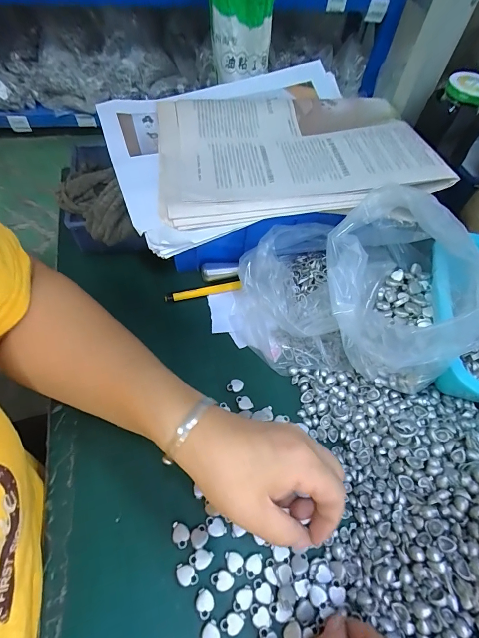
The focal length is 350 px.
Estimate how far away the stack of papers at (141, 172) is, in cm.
37.9
